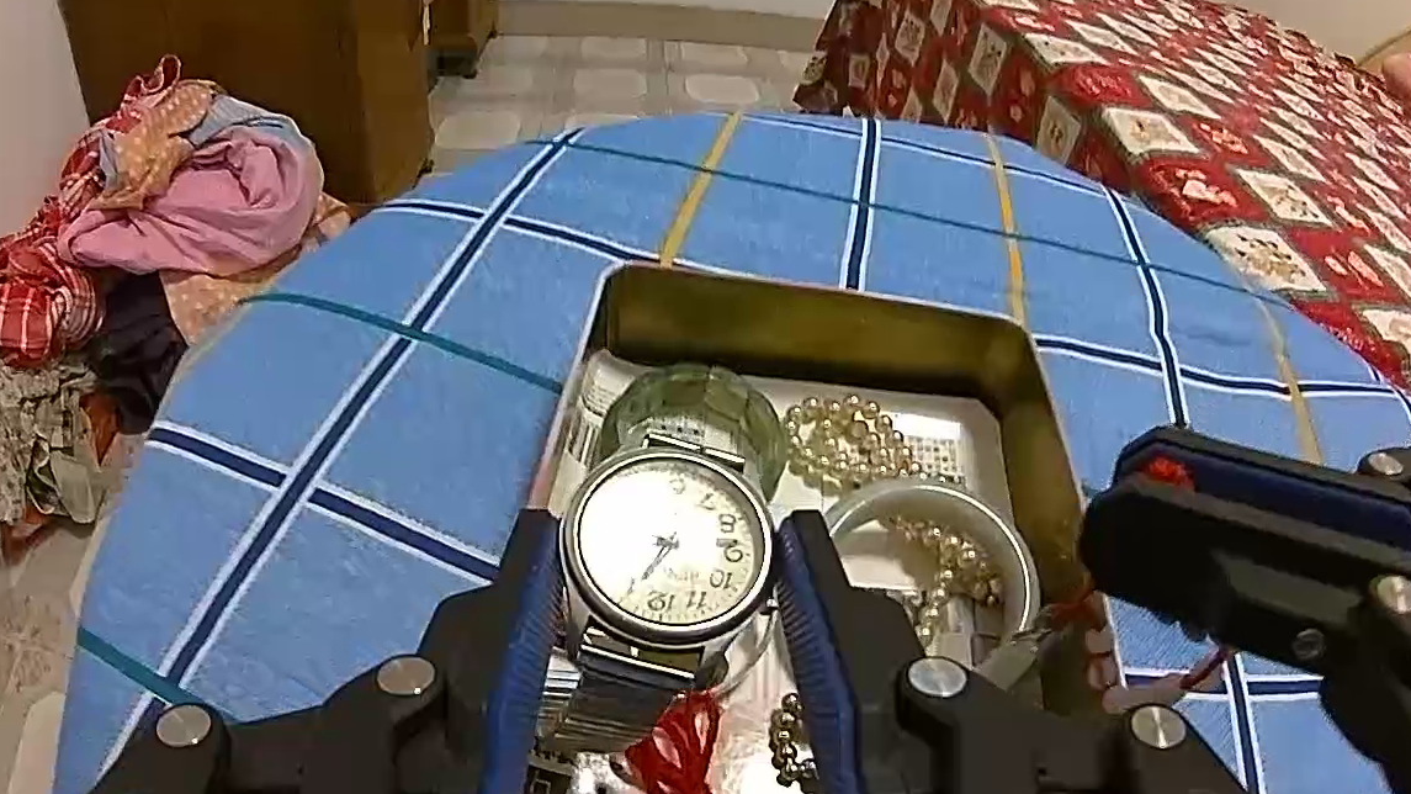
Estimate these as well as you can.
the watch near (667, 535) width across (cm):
3
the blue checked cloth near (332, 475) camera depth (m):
0.22
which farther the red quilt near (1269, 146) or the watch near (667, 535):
red quilt
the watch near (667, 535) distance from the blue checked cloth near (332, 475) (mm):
143
